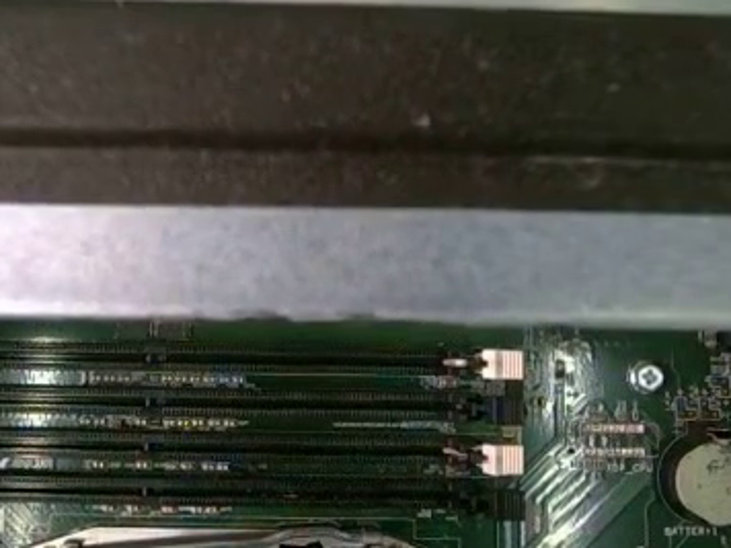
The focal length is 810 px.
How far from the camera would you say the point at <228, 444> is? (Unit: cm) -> Looks like 18.8 centimeters.
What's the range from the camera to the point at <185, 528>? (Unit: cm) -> Somewhere near 18.6 centimeters.
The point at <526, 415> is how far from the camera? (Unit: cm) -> That's 19.8 centimeters.
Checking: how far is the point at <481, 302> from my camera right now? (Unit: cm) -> 4.8 centimeters, roughly.
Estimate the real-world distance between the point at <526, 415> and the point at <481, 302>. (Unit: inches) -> ~6.1 inches
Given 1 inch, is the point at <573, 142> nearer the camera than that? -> no
